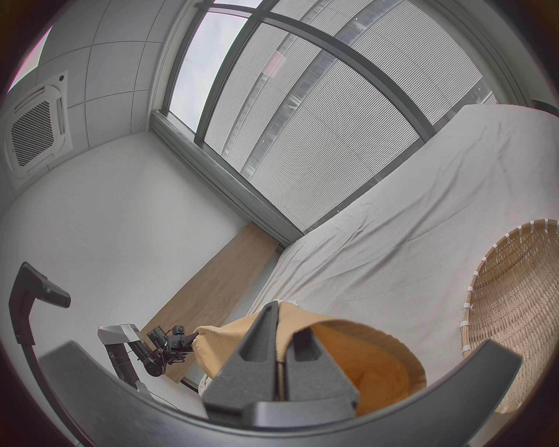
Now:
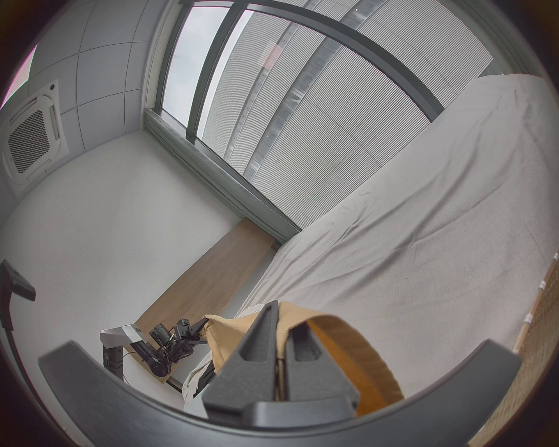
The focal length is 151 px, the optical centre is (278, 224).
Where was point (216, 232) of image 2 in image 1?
[224, 235]
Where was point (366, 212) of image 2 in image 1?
[369, 219]
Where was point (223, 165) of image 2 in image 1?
[231, 170]
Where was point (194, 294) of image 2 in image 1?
[206, 294]
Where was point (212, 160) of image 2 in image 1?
[221, 165]
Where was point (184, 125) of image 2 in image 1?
[192, 129]
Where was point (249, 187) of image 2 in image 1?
[256, 193]
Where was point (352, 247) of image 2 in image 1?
[360, 247]
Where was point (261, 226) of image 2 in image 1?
[267, 230]
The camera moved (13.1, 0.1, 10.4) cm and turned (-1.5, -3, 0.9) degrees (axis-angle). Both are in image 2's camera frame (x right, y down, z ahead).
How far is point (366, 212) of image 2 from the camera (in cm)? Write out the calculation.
Match in image 1: (369, 219)
Lens distortion: too large to triangulate
Estimated depth ≈ 54.7 cm
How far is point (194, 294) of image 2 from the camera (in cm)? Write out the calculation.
Match in image 1: (206, 294)
Lens distortion: too large to triangulate
Estimated depth ≈ 93.3 cm
